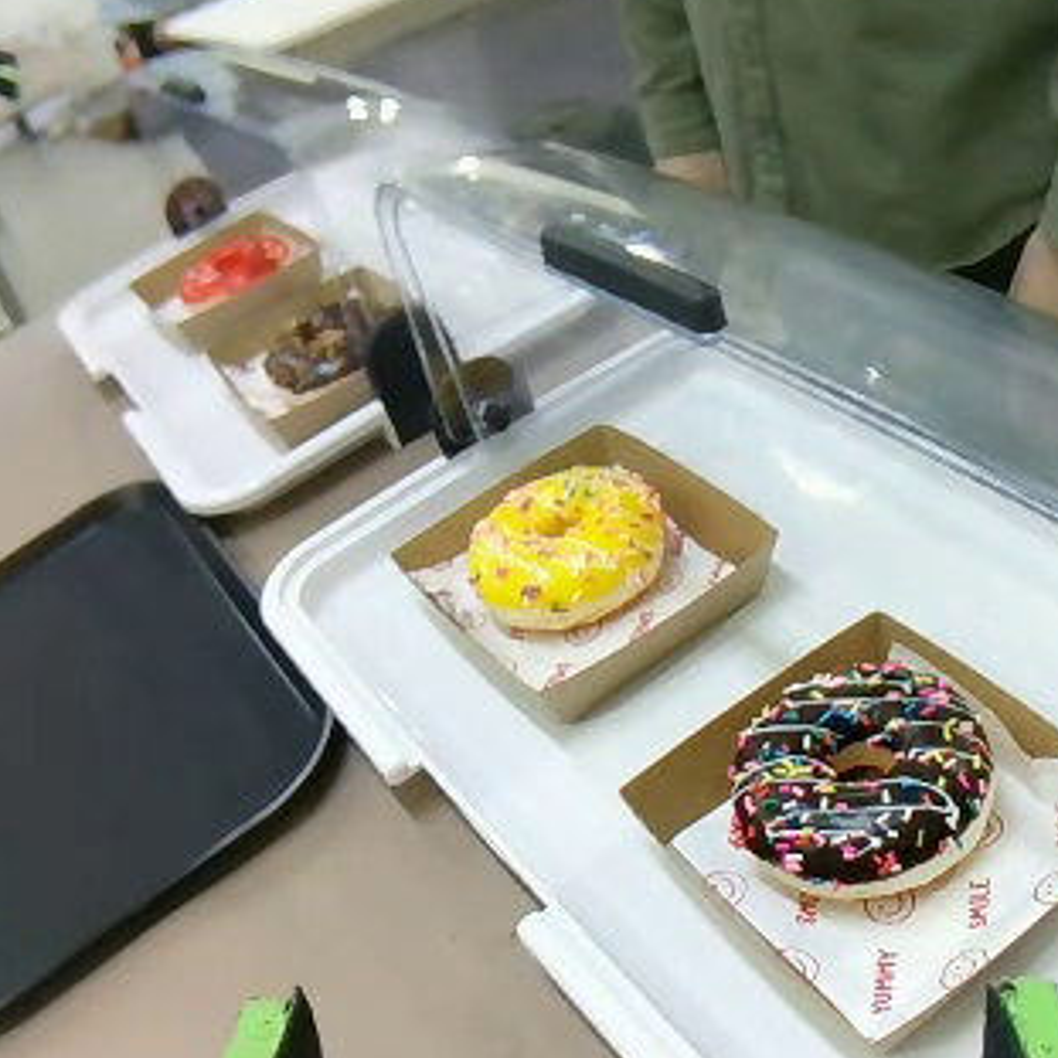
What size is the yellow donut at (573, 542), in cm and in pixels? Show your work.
Physical size ~ 8.5 cm
Edges: (475, 580), (663, 517)
Apparent size = sqrt((663 - 475)**2 + (580 - 517)**2) = 198 px
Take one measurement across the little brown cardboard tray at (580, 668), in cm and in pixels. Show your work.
Physical size ~ 12.8 cm
Edges: (468, 645), (708, 484)
Apparent size = sqrt((708 - 468)**2 + (645 - 484)**2) = 289 px
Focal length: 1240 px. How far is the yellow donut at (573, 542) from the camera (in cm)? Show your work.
Distance = focal length * physical size / apparent size = 1240 * 8.5 / 198 = 53.2 cm
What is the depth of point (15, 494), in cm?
75.5
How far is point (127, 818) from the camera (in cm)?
52.0
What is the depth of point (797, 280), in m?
0.358
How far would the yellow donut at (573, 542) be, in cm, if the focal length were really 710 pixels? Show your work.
Distance = focal length * physical size / apparent size = 710 * 8.5 / 198 = 30.5 cm
